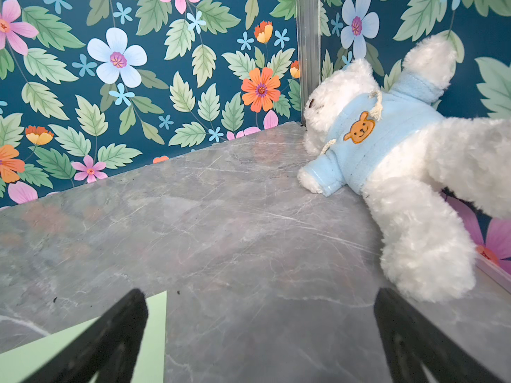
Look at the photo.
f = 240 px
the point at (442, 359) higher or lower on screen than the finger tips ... lower
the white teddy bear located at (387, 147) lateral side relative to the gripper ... right
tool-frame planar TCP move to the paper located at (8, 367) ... 21.8 centimeters left / 15.2 centimeters down
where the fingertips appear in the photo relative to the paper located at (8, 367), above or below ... above
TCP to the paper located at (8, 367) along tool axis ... 4.8 centimeters
